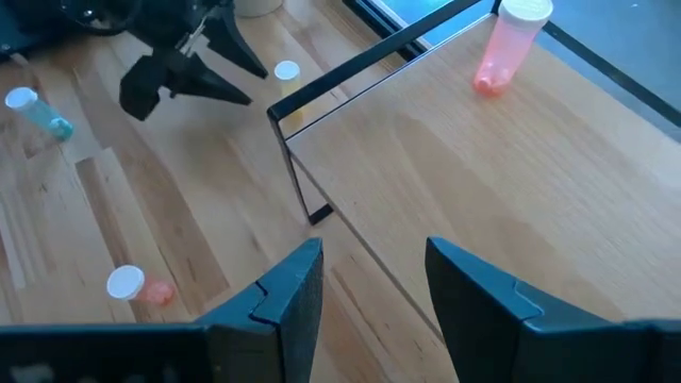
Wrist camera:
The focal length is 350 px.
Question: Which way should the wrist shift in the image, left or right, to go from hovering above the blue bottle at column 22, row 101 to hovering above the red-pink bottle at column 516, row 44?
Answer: right

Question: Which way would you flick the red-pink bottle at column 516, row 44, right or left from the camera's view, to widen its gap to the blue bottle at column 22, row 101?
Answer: right

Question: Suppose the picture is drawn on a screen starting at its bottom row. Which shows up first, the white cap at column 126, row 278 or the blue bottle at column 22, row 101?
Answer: the white cap

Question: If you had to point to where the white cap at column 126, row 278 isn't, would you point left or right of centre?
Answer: right

